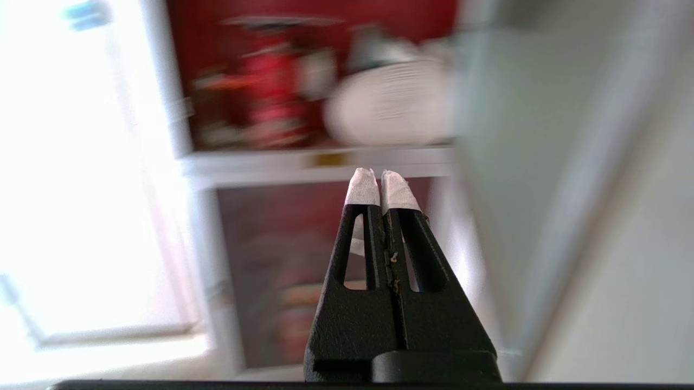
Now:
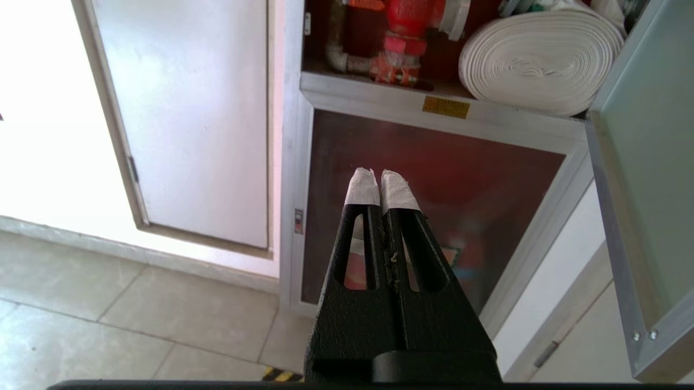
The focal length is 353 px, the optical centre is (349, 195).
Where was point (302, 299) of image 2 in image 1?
[247, 366]
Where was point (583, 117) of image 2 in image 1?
[449, 143]
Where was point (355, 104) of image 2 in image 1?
[248, 174]
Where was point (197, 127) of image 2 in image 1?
[85, 223]
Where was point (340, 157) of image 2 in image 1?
[247, 226]
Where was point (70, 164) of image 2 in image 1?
out of view
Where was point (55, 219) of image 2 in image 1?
out of view
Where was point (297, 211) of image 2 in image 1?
[218, 284]
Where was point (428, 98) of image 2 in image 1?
[311, 154]
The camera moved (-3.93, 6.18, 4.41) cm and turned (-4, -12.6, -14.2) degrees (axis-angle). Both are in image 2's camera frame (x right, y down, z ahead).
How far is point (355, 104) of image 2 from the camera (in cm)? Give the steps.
Same point in image 1: (248, 174)
Lens distortion: small
Corrected for the turn = (248, 174) rotated by (4, 12.6, 14.2) degrees = (338, 136)
Shift in y = 136 - 104 = 32 px
Pixels from centre = 136 - 195 = -59 px
Depth = (focal length * move down - pixels from centre * move ahead) / shift = (353 * 6.18 - (-59) * 4.41) / 32 = (2181.54 - (-260.19)) / 32 = 2441.73 / 32 = 76.3 cm
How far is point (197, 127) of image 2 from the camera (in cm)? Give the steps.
Same point in image 1: (85, 223)
Lens distortion: small
Corrected for the turn = (85, 223) rotated by (4, 12.6, 14.2) degrees = (193, 148)
Shift in y = 148 - 127 = 21 px
Pixels from centre = 148 - 195 = -47 px
Depth = (focal length * move down - pixels from centre * move ahead) / shift = (353 * 6.18 - (-47) * 4.41) / 21 = (2181.54 - (-207.27)) / 21 = 2388.81 / 21 = 113.8 cm
